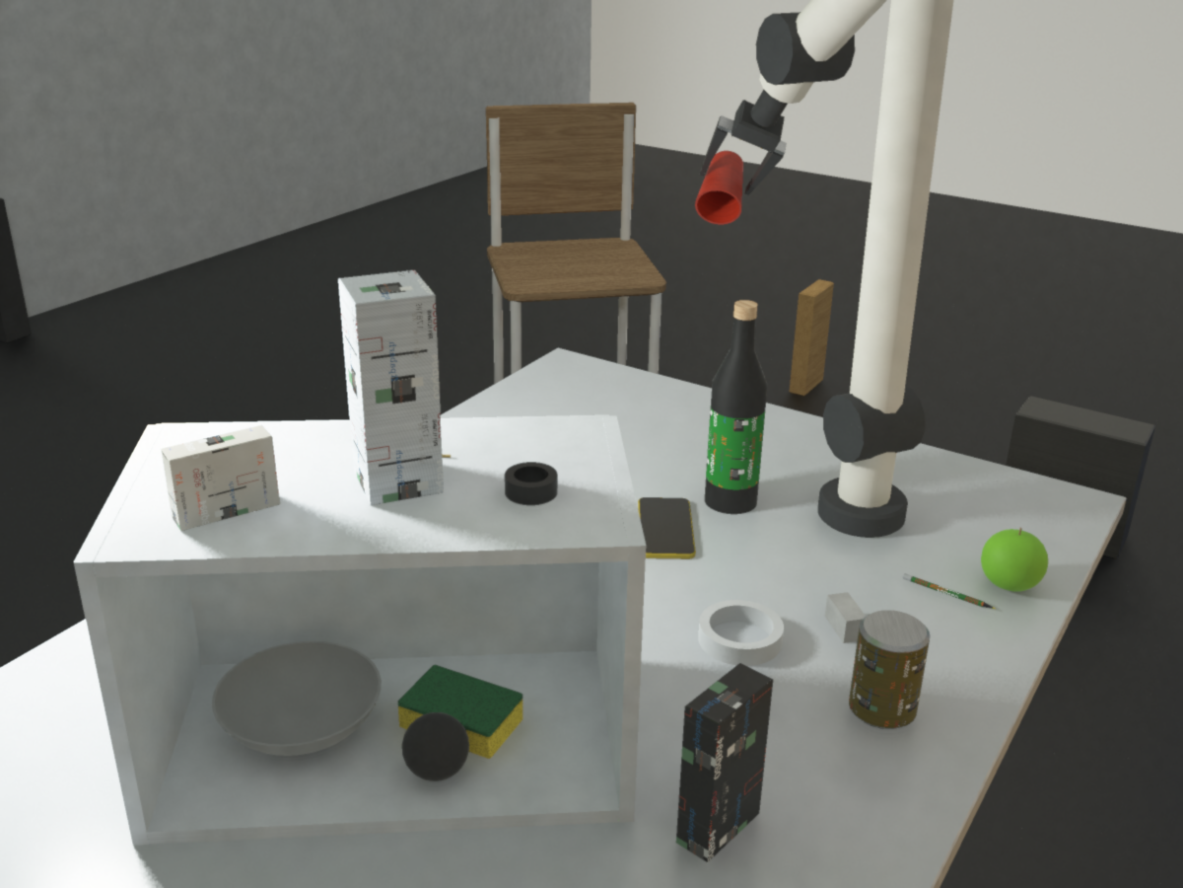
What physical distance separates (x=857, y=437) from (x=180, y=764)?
918 mm

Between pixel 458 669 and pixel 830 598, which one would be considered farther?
pixel 830 598

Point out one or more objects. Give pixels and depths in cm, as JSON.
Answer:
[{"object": "pen", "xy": [946, 591], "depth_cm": 155.6}, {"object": "box", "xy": [221, 477], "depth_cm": 106.3}]

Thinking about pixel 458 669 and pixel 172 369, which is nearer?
pixel 458 669

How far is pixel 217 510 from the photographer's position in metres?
1.074

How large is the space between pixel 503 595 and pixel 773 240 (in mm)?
3967

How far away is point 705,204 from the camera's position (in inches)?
75.49

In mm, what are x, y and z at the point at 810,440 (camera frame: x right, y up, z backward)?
(348, 5, -1941)

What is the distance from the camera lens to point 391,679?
1.365m

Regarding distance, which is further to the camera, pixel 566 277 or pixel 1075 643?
pixel 566 277

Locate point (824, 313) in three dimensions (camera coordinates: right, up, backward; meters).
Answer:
(0.702, 0.393, -3.688)

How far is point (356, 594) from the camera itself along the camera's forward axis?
1.356 m

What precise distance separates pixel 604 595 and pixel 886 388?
536 mm

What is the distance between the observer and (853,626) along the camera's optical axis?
57.30 inches

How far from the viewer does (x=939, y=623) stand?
1.504 meters

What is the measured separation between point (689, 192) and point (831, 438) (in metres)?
4.226

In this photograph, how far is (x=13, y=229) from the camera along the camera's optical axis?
407.2cm

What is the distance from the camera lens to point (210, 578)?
133.2 cm
